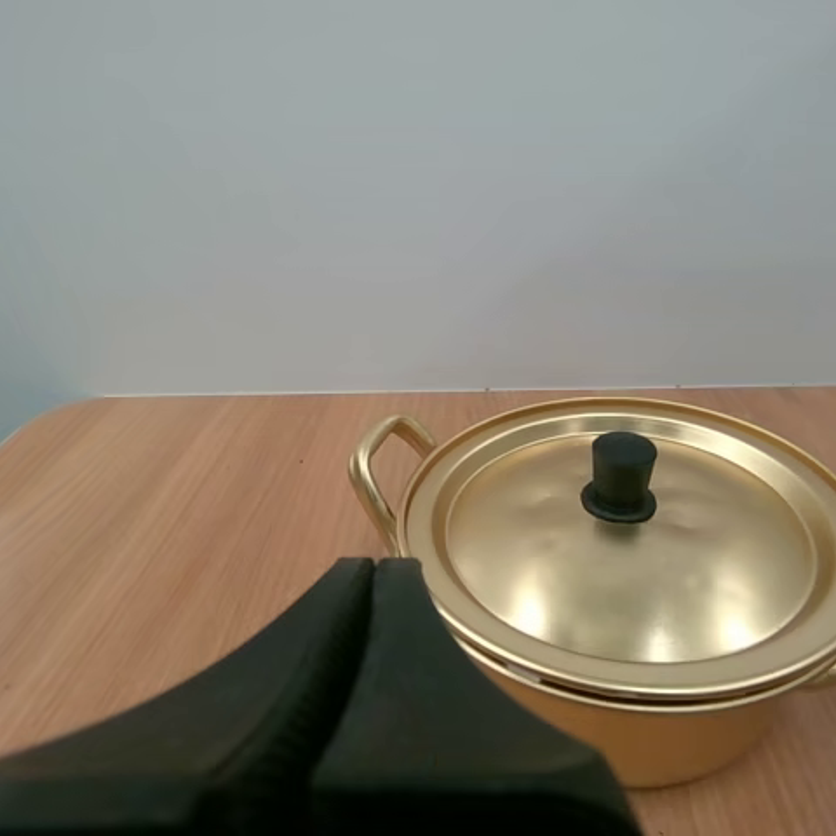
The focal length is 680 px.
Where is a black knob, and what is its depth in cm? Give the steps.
Location: (622, 479)
Endpoints: (618, 432), (618, 523)
Apparent size = 523 − 432 = 91 px
Physical size ≈ 3.2 cm
Depth = focal length × physical size / apparent size = 680 × 3.2 / 91 = 23.9 cm
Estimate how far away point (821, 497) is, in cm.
24.8
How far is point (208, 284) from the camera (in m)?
0.467
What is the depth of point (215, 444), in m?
0.450
